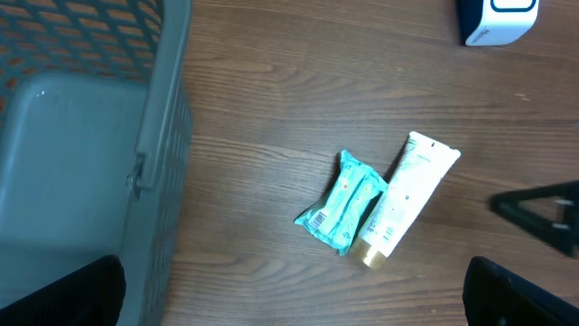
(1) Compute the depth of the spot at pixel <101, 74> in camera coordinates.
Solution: 43.6cm
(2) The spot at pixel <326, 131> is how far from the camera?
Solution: 48.6cm
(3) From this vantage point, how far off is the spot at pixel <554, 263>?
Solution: 49.5cm
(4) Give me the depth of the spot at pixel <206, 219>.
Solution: 45.4cm
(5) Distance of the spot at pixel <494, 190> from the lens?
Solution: 50.1cm
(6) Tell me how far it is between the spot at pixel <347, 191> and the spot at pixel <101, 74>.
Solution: 37.2cm
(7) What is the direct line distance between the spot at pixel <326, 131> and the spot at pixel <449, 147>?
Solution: 19.7cm
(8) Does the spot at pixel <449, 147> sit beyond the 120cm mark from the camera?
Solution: no
